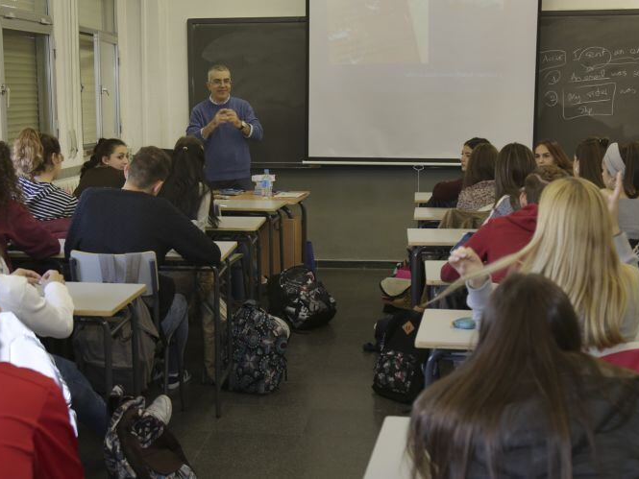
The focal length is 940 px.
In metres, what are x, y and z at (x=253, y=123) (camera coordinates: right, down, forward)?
(-0.53, -0.93, 7.53)

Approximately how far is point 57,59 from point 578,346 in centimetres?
571

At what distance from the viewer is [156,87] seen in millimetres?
8318

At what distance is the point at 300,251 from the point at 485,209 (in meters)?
2.15

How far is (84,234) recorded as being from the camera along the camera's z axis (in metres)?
4.25

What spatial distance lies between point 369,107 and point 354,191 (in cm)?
76

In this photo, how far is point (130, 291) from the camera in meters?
3.66

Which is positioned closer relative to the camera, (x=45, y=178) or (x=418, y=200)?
(x=45, y=178)

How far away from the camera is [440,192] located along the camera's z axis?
6.50m

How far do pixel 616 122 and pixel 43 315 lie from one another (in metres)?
5.99

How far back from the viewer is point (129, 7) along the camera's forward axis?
8.14 m

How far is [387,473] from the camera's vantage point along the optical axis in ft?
6.60

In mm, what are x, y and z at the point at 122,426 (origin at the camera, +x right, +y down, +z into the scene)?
(-662, 630, 3143)

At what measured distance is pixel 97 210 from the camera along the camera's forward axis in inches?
166

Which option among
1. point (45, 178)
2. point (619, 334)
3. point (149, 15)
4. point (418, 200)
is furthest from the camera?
point (149, 15)

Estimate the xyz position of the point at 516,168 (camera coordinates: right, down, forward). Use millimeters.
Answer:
(1022, -369, 4950)

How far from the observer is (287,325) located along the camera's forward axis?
17.9 feet

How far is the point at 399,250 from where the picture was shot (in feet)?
27.6

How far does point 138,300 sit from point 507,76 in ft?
16.1

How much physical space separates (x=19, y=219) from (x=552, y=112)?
4899 mm

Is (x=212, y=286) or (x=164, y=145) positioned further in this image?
(x=164, y=145)

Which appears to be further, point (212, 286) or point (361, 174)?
point (361, 174)

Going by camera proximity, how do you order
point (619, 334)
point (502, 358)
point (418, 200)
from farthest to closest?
1. point (418, 200)
2. point (619, 334)
3. point (502, 358)
